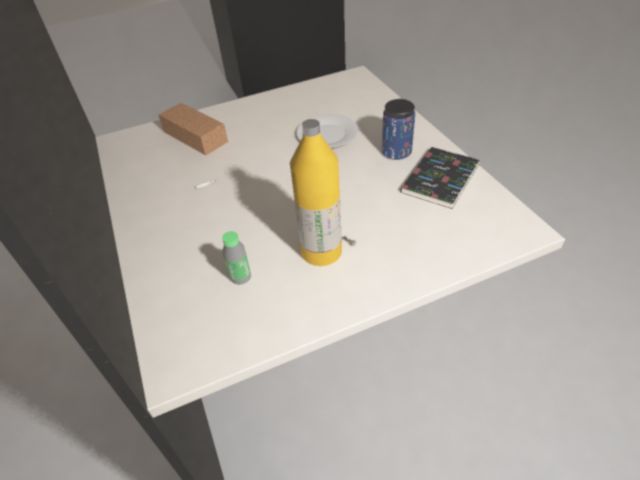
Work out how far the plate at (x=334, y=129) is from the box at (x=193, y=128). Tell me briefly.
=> About 0.38 meters apart.
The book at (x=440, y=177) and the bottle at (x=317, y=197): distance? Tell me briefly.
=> Around 0.42 meters, point to point.
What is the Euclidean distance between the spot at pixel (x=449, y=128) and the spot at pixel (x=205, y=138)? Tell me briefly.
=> ~2.04 meters
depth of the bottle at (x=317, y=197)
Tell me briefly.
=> Around 0.87 meters.
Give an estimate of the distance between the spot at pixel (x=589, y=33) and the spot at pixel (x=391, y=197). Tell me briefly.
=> About 3.57 meters, straight-line.
